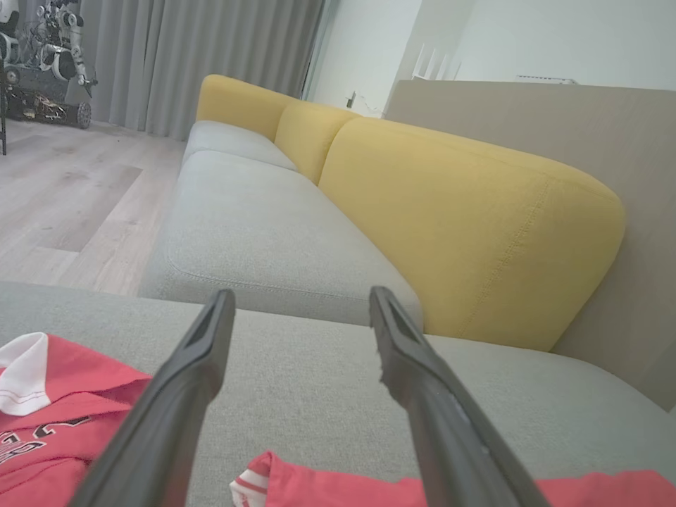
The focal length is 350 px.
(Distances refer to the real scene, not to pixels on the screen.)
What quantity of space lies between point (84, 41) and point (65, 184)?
2.109 metres

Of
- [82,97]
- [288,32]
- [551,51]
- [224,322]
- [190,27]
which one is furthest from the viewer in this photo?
[288,32]

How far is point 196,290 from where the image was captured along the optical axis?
540 millimetres

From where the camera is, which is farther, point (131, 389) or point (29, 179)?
point (29, 179)

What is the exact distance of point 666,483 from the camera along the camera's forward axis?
1.158ft

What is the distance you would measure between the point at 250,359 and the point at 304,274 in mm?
308

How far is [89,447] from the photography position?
18.2cm

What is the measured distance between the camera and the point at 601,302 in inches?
31.43

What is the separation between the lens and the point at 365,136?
4.234 feet

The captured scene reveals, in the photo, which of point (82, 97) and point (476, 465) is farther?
point (82, 97)

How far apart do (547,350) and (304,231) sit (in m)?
0.629

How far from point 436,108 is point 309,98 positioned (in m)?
1.972

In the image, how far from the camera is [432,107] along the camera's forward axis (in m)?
1.511

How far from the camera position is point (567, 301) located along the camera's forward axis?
76.1 centimetres

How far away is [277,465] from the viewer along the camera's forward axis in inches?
8.48

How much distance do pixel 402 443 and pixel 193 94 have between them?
3579mm

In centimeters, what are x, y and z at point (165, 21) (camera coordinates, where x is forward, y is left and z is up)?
(284.5, 148.0, 200.5)

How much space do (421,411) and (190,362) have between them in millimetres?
51

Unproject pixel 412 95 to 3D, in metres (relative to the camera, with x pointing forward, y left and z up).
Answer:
(1.659, -0.342, 0.728)

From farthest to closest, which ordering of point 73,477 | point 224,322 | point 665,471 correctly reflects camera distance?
point 665,471
point 73,477
point 224,322

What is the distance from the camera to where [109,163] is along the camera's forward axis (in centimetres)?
194.0

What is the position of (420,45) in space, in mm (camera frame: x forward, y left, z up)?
(1759, -400, 1017)

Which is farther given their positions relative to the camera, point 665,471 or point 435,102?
point 435,102
